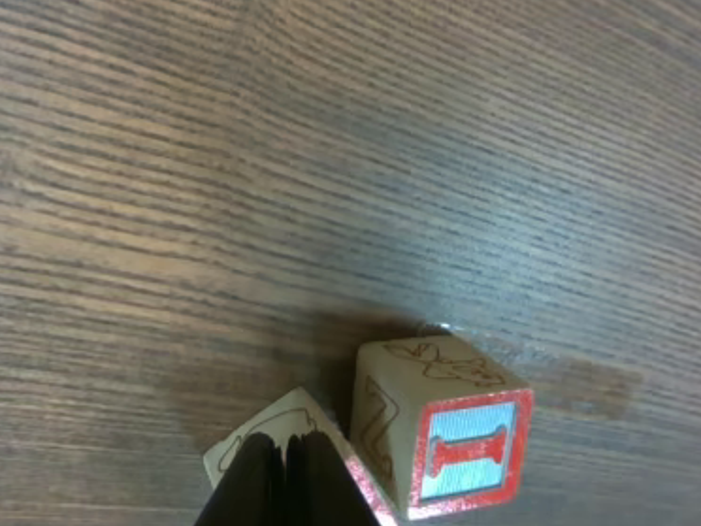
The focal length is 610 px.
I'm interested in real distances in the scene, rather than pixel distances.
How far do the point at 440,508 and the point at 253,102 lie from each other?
98 millimetres

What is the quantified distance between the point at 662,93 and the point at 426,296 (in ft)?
0.288

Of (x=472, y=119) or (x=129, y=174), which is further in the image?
(x=472, y=119)

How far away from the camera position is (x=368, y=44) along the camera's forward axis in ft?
0.444

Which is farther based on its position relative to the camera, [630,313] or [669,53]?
[630,313]

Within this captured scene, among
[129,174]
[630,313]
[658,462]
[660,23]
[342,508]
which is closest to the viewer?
[342,508]

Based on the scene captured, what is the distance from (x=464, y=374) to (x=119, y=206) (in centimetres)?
8.5

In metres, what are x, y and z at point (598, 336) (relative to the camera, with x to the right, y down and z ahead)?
(0.074, 0.022, 0.191)

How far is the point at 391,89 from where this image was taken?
0.141 m

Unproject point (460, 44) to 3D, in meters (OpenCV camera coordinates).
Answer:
(0.026, -0.051, 0.145)

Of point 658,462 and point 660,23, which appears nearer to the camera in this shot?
point 660,23

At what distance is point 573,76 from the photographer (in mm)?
161

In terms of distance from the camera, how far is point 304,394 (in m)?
0.147

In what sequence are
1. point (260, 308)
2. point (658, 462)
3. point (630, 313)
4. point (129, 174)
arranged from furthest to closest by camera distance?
point (658, 462) → point (630, 313) → point (260, 308) → point (129, 174)

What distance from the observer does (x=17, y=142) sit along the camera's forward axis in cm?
11.0

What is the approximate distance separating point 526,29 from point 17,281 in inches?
5.11

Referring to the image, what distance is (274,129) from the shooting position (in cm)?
13.1

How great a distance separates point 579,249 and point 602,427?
64 millimetres

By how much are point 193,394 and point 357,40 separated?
0.290 ft

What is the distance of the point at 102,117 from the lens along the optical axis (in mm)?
116

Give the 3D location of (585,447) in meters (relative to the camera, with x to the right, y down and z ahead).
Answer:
(0.074, 0.059, 0.203)

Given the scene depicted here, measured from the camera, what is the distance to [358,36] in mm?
134

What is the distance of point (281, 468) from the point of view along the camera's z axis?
88 mm
